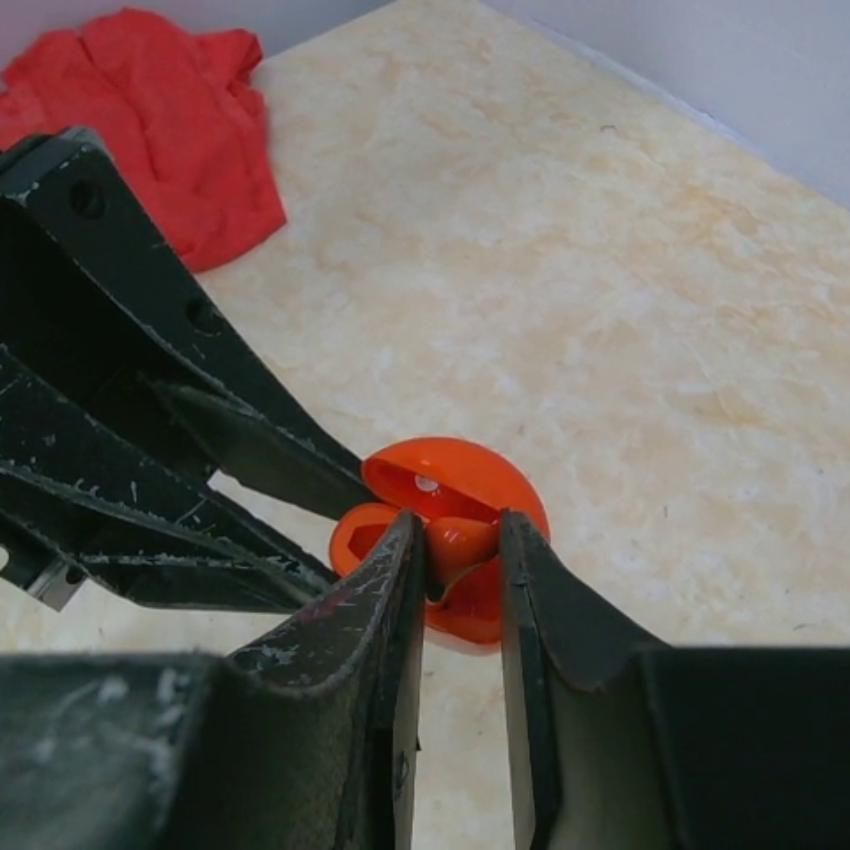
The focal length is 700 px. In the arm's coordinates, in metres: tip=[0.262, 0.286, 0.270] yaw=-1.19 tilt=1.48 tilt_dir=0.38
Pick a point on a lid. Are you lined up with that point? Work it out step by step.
Lid: pixel (452, 464)
Spot straight below the gripper: (469, 524)
Gap right in the image: about -0.004 m
Gap up in the image: about 0.011 m
Image right, in the arm's axes = (cos(yaw), sin(yaw)) = (cos(-1.19), sin(-1.19)) = (0.372, -0.928)
Image up, in the arm's axes = (-sin(yaw), cos(yaw)) = (0.928, 0.372)
Move = gap right * image right + gap up * image up = -0.004 * (0.372, -0.928) + 0.011 * (0.928, 0.372) = (0.009, 0.008) m
Target = tip + move = (0.262, 0.286) + (0.009, 0.008) = (0.271, 0.294) m
Length of the move = sqrt(0.009^2 + 0.008^2) = 0.012 m
Lined up (within 0.02 m)? 0.012 < 0.02, so yes
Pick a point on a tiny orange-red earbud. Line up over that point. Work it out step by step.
Tiny orange-red earbud: pixel (463, 539)
Spot straight below the gripper: (469, 524)
Gap right in the image: about -0.002 m
Gap up in the image: about -0.005 m
Image right, in the arm's axes = (cos(yaw), sin(yaw)) = (cos(-1.19), sin(-1.19)) = (0.372, -0.928)
Image up, in the arm's axes = (-sin(yaw), cos(yaw)) = (0.928, 0.372)
Move = gap right * image right + gap up * image up = -0.002 * (0.372, -0.928) + (-0.005) * (0.928, 0.372) = (-0.005, 0.000) m
Target = tip + move = (0.262, 0.286) + (-0.005, 0.000) = (0.257, 0.286) m
Length of the move = sqrt((-0.005)^2 + 0.000^2) = 0.005 m
Lined up before moving (within 0.02 m)? 0.005 < 0.02, so yes
